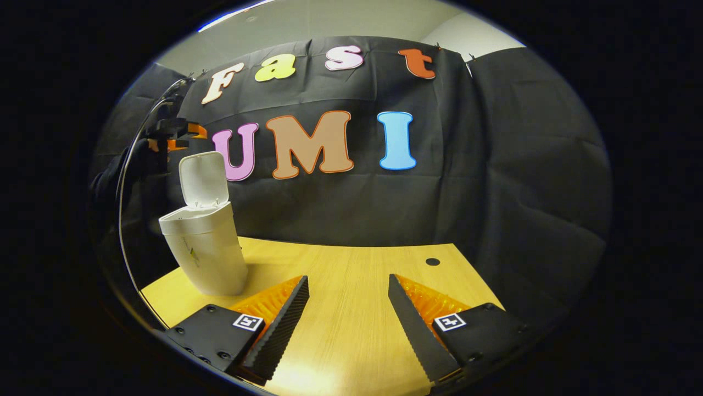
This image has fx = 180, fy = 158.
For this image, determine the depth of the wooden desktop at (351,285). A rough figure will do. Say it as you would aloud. eighteen inches
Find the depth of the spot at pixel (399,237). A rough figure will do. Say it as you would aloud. thirty inches
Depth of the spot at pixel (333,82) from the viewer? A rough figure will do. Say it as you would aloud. twenty-three inches
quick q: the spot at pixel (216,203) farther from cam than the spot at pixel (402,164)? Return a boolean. false
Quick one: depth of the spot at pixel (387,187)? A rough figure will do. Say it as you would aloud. twenty-eight inches
